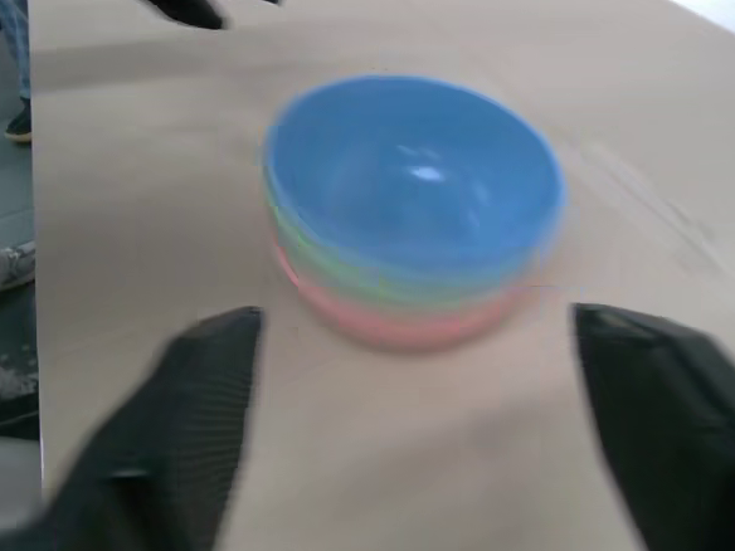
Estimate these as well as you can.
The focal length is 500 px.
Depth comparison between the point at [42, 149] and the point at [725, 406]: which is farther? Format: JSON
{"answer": "point at [42, 149]"}
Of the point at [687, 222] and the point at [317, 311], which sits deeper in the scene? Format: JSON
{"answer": "point at [687, 222]"}
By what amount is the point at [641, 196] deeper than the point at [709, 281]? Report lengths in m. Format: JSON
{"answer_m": 0.052}
